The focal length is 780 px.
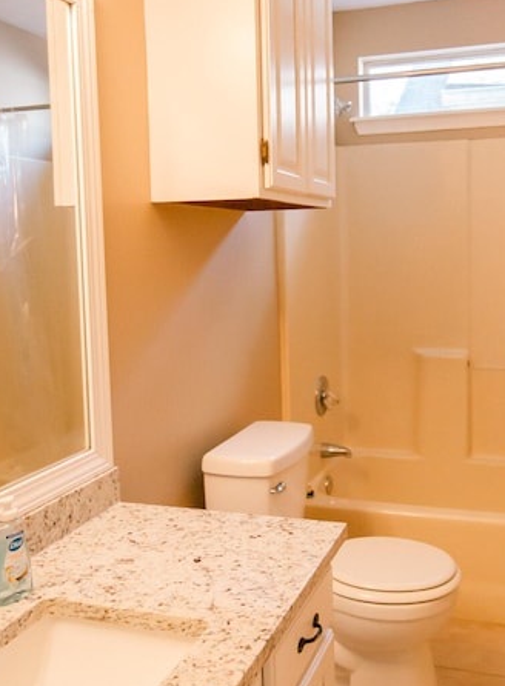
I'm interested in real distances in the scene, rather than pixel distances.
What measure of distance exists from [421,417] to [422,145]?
1165 mm

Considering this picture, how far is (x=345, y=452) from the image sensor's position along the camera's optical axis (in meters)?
2.97

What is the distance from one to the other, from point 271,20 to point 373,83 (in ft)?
6.06

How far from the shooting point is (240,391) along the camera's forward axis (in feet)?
7.97

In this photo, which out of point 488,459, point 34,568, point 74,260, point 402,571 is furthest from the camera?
point 488,459

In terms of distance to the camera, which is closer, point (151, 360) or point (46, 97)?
point (46, 97)

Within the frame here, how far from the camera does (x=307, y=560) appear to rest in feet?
4.25

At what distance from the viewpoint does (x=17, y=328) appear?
1.47 metres

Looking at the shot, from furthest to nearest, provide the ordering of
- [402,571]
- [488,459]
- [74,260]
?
[488,459]
[402,571]
[74,260]

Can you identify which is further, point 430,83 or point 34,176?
point 430,83

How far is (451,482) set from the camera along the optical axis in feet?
10.9

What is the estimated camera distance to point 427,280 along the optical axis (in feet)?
11.1

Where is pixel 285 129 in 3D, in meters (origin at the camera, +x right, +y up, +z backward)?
(0.09, 0.52, -1.96)

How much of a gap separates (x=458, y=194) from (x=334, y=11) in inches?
38.6

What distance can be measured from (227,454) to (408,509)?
1013 mm

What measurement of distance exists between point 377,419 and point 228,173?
6.15 ft

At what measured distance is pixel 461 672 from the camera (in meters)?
2.34

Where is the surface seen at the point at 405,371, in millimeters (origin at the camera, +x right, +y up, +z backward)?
(684, -129, -3418)

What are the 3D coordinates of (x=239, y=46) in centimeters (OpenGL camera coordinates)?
(-2, 66, -183)

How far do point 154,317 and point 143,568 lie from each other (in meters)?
0.77

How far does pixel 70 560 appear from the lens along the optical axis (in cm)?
137

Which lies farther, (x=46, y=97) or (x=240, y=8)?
(x=240, y=8)

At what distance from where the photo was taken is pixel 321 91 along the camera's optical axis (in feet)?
7.38
